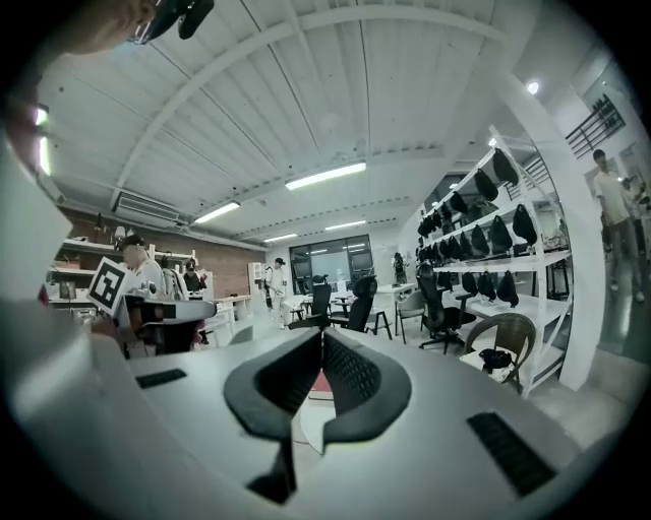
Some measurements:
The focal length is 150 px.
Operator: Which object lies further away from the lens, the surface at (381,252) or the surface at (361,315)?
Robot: surface at (381,252)
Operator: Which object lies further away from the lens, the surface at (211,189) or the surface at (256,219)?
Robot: surface at (256,219)
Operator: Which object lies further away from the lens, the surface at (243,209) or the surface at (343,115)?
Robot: surface at (243,209)
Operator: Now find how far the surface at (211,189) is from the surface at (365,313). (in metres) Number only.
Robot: 3.15
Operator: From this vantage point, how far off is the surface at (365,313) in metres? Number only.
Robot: 1.27
